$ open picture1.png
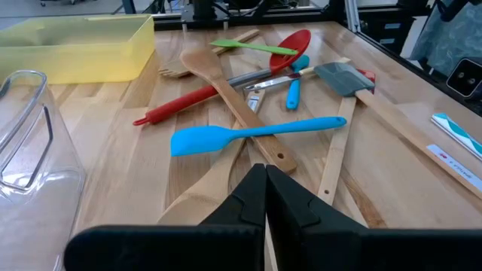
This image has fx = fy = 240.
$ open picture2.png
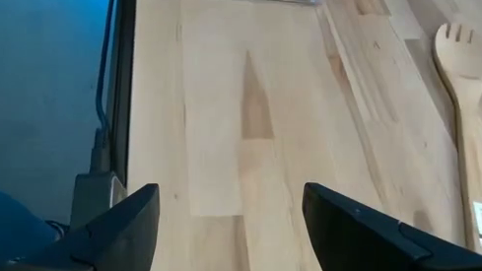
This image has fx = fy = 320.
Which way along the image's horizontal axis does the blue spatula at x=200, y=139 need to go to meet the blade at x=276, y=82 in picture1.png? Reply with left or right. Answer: right
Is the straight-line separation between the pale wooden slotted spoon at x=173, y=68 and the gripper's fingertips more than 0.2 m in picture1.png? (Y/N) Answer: Y.
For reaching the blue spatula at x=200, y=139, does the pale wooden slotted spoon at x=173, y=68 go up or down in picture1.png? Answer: down
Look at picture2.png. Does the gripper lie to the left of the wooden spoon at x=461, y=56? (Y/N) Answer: Y.
